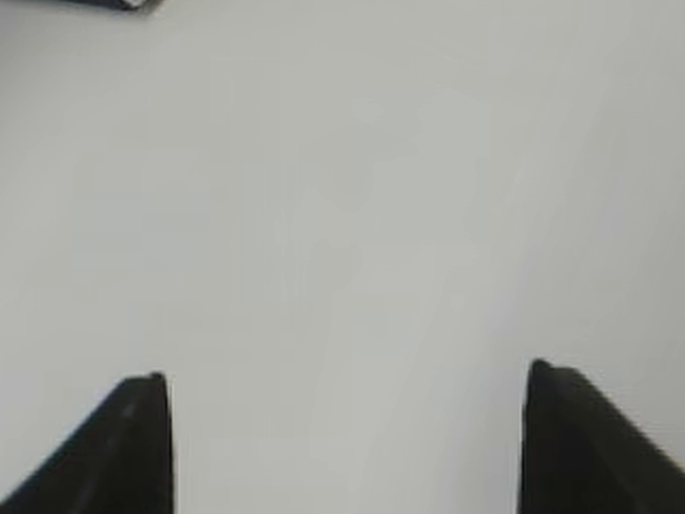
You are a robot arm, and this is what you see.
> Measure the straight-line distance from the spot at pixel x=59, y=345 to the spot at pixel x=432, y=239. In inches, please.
About 5 inches, straight-line.
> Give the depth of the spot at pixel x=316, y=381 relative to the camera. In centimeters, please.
Close to 35 centimeters.
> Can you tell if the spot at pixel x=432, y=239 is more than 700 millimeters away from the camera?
no
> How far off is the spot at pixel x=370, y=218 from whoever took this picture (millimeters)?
Estimated at 375 millimeters.
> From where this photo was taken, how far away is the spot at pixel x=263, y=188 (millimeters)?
Looks like 386 millimeters.
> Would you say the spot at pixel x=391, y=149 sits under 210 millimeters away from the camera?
no
